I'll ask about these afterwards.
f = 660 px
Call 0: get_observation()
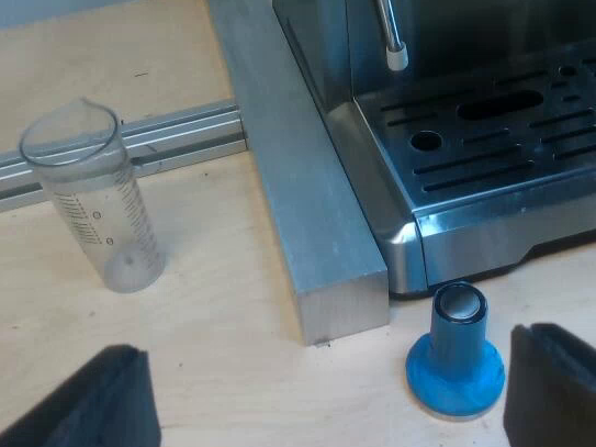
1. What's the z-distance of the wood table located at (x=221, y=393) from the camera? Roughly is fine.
about 36 cm
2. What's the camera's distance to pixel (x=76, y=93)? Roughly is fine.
about 60 cm
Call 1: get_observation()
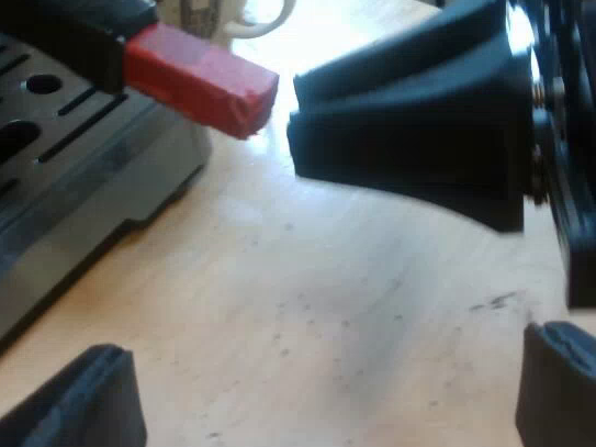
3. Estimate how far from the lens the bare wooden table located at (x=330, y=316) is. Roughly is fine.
about 33 cm
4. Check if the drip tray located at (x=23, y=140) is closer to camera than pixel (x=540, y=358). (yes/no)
no
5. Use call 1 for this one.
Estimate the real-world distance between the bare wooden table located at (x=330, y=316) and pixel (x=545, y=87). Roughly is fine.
about 18 cm
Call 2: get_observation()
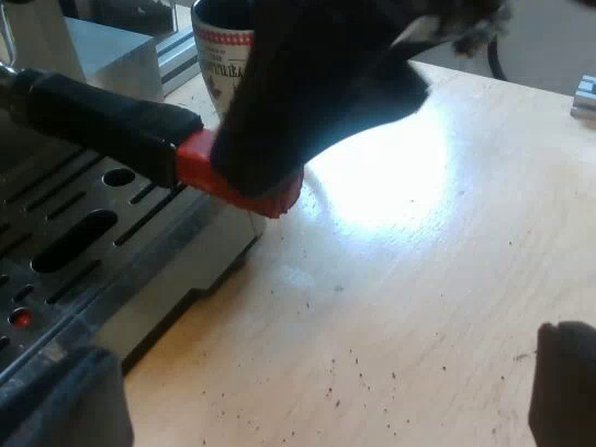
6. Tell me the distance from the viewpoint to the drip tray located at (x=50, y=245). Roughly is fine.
about 35 cm
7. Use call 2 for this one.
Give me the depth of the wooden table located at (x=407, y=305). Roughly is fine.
about 40 cm
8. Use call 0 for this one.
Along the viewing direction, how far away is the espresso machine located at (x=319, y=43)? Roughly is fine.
about 43 cm
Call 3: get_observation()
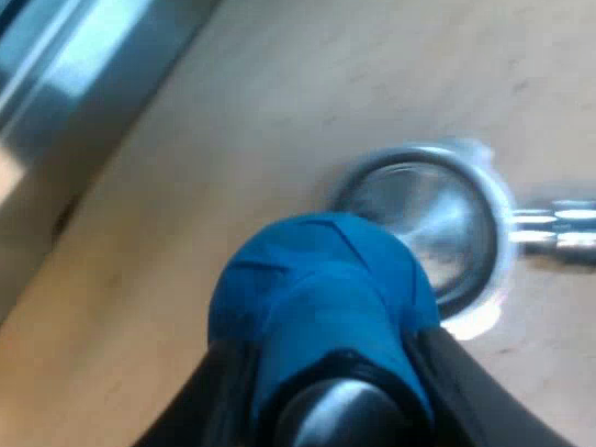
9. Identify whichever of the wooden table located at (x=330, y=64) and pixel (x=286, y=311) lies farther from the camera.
the wooden table located at (x=330, y=64)
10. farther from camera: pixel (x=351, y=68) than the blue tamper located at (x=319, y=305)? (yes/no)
yes
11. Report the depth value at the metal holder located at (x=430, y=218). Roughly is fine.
about 22 cm
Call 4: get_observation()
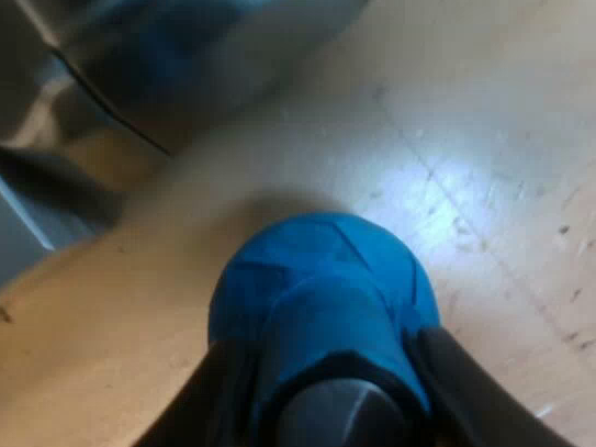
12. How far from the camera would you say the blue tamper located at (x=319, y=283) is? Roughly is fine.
about 12 cm
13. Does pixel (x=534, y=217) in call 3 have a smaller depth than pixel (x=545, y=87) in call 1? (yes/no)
no
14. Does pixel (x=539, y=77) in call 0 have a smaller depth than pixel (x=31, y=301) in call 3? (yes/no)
no
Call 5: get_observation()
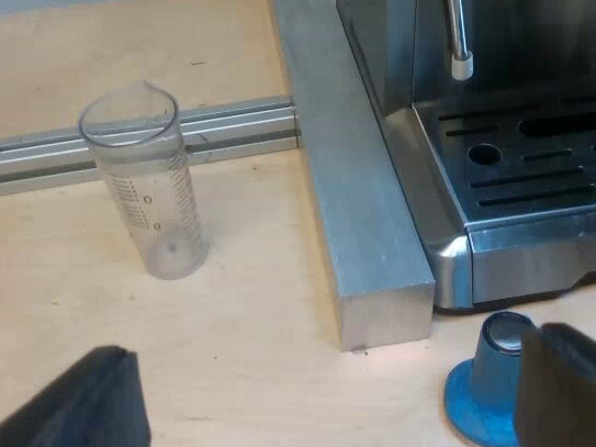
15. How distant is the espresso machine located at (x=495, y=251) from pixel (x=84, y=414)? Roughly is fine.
about 29 cm
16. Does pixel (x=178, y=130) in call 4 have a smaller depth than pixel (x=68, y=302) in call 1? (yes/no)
yes
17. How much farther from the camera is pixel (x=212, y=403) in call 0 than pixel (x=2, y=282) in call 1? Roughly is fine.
8 cm
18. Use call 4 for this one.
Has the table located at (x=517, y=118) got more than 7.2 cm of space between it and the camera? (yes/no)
yes
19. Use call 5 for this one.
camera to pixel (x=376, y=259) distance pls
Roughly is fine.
about 35 cm
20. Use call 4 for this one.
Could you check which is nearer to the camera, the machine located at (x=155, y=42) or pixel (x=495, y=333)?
the machine located at (x=155, y=42)
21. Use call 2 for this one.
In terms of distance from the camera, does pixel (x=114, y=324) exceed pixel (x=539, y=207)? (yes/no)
no
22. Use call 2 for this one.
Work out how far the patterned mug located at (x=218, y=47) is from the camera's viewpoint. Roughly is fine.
about 46 cm
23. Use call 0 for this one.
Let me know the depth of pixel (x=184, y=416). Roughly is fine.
about 36 cm
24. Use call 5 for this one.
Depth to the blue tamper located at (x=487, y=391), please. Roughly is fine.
about 32 cm
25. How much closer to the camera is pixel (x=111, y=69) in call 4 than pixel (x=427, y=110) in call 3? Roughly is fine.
12 cm
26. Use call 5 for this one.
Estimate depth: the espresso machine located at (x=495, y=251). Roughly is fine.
about 35 cm
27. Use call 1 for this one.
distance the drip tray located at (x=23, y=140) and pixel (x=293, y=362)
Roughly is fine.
about 17 cm
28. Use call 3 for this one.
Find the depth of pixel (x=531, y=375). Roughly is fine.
about 24 cm
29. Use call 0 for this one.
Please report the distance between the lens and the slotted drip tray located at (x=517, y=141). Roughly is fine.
about 40 cm
